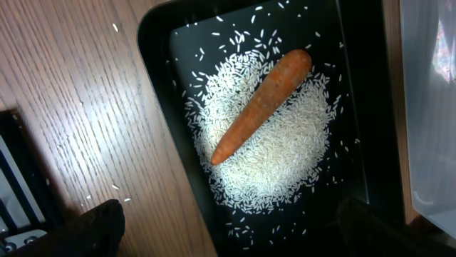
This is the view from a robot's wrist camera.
The gripper is lined up with the black tray at <345, 20> once it moves 107 millimeters to the right and 69 millimeters up.
In gripper coordinates, the vertical delta from the gripper's pointing axis to the carrot at <286, 77> is 25 millimeters up.
Measured from the camera, the carrot at <286, 77> is 195 millimeters away.
Seen from the wrist camera, the carrot at <286, 77> is offset from the fingertips by 48 millimeters to the right.
Along the tool axis, the black tray at <345, 20> sits beyond the tool tip by 162 millimeters.
